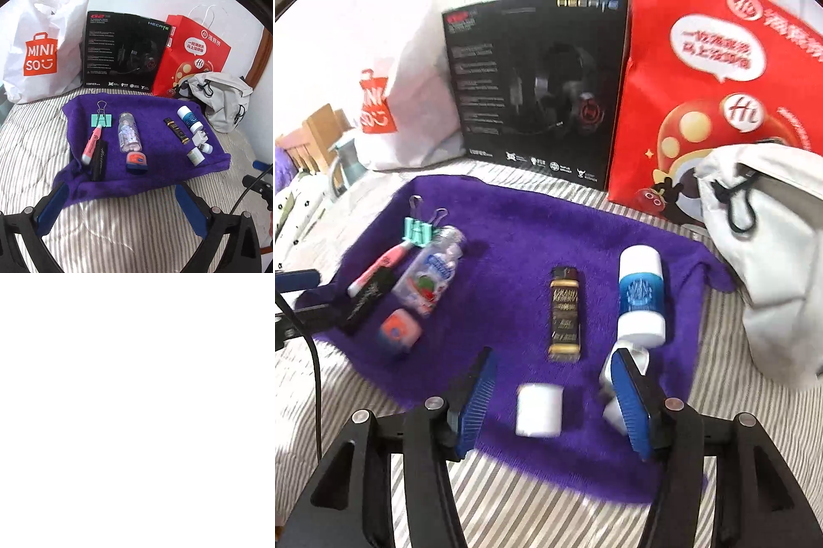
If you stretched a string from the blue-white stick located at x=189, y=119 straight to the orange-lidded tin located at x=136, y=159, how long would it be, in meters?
0.190
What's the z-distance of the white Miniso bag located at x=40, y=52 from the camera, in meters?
0.172
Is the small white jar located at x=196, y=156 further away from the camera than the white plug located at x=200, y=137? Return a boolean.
False
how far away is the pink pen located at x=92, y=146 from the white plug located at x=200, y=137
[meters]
0.241
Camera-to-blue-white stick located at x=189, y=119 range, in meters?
0.313
